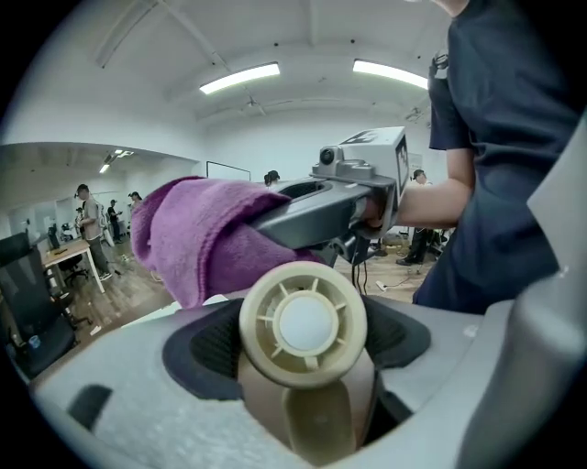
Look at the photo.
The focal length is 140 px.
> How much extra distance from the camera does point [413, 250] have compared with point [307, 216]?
Depth difference is 6.9 ft.
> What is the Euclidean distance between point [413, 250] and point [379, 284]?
Close to 3.9 ft.
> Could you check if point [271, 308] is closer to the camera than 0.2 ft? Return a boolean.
false
